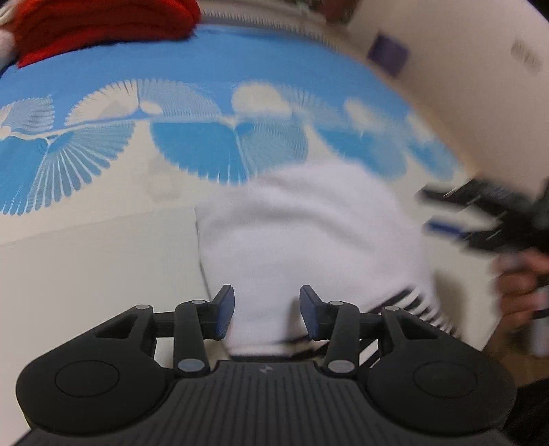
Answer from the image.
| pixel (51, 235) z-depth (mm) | 202 |
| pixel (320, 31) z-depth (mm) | 1119 |
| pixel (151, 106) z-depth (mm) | 371 |
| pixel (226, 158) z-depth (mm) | 349 |
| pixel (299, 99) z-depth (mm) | 535 |
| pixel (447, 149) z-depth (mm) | 713 |
